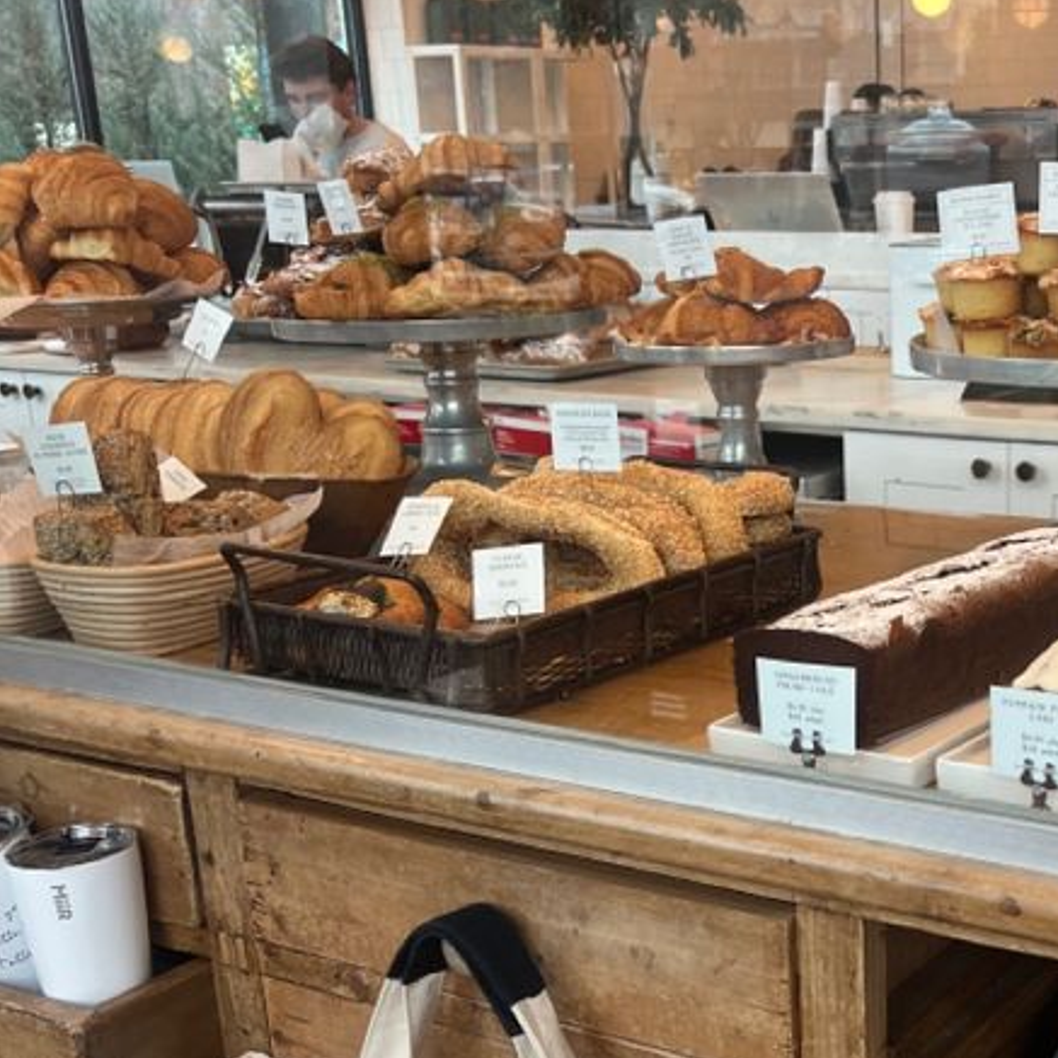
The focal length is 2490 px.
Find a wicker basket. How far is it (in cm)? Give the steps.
Pixel: (512, 645)
Edges: (221, 654), (812, 601)
Size in pixels = √((812 − 221)² + (654 − 601)²) = 593 px
Real size ≈ 44.5 cm
Distance from the camera = focal length × real size ÷ size in pixels = 2490 × 44.5 ÷ 593 = 186.9 cm
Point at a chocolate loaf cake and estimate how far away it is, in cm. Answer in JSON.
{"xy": [952, 621], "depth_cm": 172.5}
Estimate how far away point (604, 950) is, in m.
1.759
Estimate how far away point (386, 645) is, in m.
1.815
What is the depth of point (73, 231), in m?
2.853
